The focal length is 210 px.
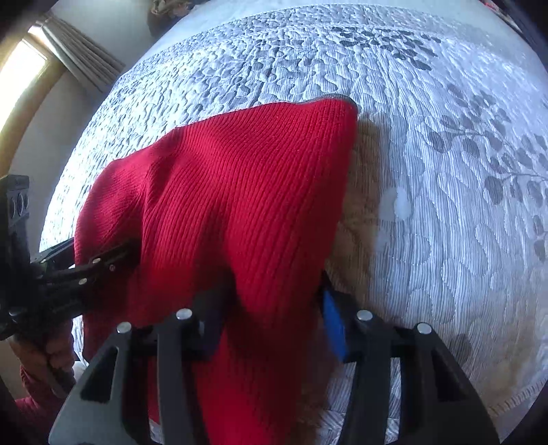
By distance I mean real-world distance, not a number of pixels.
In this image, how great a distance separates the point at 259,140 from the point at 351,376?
6.57 inches

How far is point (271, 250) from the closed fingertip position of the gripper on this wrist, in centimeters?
3.8

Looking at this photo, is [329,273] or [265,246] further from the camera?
[329,273]

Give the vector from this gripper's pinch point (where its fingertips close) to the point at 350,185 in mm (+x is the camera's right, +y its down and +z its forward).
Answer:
(53, -65, 13)

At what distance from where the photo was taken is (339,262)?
12.7 cm

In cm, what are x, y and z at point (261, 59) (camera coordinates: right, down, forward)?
(-1.9, -24.2, 23.8)

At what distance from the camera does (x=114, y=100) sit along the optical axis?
0.397m

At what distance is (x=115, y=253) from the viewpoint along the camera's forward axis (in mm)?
127

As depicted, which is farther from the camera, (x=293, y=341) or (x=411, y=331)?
(x=293, y=341)

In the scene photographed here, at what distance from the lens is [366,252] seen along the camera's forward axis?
124 millimetres

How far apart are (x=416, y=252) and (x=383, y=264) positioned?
0.025m

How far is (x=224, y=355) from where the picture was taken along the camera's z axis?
0.094 metres

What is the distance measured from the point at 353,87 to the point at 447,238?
0.173 metres

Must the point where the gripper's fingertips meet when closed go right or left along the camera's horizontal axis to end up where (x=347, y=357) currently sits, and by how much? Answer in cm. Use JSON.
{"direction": "right", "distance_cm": 2.6}

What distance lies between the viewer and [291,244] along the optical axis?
0.099 metres

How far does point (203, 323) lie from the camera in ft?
0.235

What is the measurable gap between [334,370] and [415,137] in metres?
0.184

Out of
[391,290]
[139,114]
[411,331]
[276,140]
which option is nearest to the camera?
[411,331]

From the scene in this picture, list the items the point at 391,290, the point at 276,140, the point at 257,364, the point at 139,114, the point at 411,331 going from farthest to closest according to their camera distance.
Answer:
the point at 139,114 > the point at 276,140 > the point at 391,290 > the point at 257,364 > the point at 411,331

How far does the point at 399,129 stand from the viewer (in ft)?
0.472

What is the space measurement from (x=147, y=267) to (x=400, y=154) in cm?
20.9

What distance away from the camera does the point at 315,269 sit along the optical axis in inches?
4.08

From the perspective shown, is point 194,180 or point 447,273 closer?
point 447,273

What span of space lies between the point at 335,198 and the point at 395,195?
0.053 metres

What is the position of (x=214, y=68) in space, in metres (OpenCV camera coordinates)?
(-0.099, -0.258, 0.267)

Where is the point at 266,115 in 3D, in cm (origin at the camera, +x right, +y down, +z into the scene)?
(-0.6, -8.7, 15.3)

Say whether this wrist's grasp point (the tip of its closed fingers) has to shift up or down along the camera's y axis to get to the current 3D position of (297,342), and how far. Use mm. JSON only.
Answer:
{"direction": "down", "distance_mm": 24}
